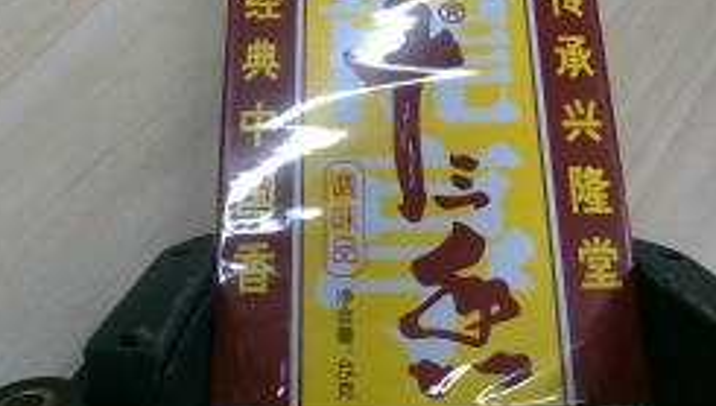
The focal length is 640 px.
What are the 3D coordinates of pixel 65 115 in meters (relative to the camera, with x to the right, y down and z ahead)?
(-0.056, -0.017, 0.123)

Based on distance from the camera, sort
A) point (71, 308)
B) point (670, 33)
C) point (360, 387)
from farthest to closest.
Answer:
point (670, 33), point (71, 308), point (360, 387)

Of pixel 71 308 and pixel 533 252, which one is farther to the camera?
pixel 71 308

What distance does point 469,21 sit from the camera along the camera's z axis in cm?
9.4

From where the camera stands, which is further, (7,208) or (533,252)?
(7,208)

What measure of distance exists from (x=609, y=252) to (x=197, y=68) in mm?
85

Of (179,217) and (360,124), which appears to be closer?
(360,124)

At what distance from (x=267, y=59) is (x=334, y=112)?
13 mm

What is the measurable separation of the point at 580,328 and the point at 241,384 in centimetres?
4.3

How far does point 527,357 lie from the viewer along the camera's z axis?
7.8cm

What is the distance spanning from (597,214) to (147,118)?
0.08 m

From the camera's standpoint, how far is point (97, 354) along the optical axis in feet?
0.21

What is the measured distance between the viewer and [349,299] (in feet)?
0.27

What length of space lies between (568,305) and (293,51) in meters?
0.05

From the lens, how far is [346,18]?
95 millimetres

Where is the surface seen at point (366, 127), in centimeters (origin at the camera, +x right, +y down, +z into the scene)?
(0.1, -1.0, 8.9)

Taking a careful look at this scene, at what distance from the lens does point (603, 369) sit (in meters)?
0.08

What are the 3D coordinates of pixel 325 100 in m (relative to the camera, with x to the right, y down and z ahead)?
(-0.005, -0.014, 0.090)

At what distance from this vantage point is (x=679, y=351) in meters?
0.07

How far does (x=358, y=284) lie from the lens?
0.08 meters

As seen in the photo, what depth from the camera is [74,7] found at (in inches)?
5.14

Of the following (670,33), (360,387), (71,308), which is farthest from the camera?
(670,33)

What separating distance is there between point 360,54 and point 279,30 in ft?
0.04
